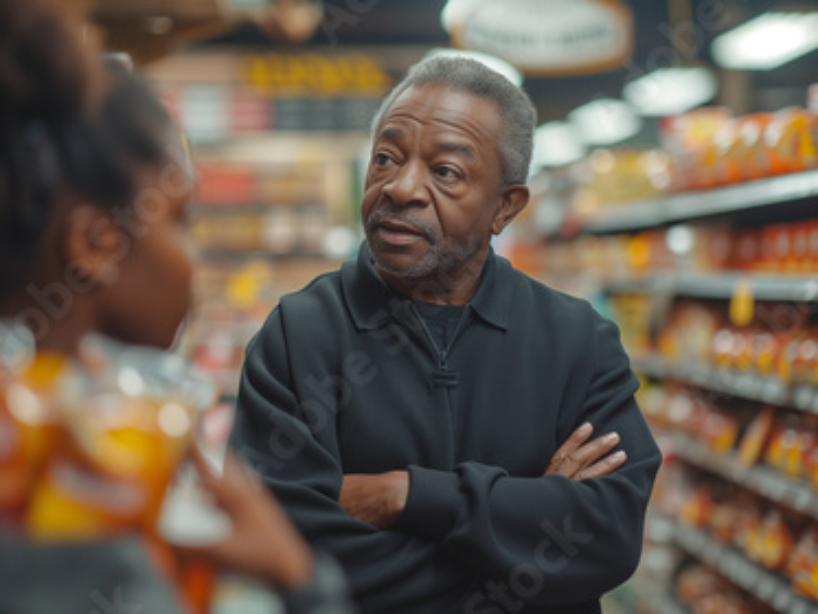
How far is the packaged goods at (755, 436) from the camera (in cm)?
418.8
